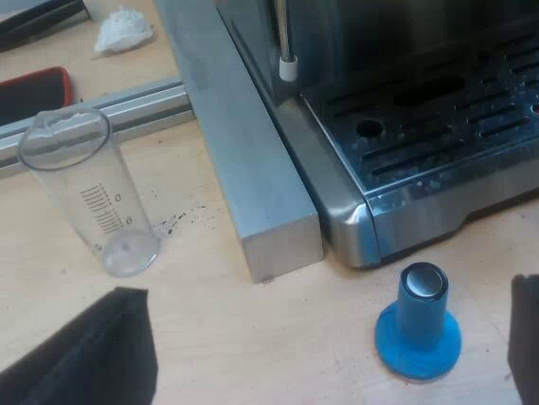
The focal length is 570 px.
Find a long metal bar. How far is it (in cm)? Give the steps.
Location: (237, 150)
Opposite edges: (197, 116), (259, 94)
Size in the image = sqrt((259 - 197)^2 + (116 - 94)^2) = 66 px
Real size ≈ 4.9 cm
Distance from the camera = focal length * real size / size in the image = 570 * 4.9 / 66 = 42.3 cm
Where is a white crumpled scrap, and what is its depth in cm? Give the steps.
Location: (122, 28)
Opposite edges: (95, 45), (146, 19)
Size in the image = sqrt((146 - 95)^2 + (45 - 19)^2) = 57 px
Real size ≈ 5.5 cm
Distance from the camera = focal length * real size / size in the image = 570 * 5.5 / 57 = 55.0 cm
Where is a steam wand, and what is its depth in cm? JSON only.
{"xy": [282, 16], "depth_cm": 37.1}
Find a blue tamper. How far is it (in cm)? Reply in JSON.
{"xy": [417, 322], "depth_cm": 30.6}
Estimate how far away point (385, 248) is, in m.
0.37
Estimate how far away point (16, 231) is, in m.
0.44
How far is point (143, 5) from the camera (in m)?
0.63
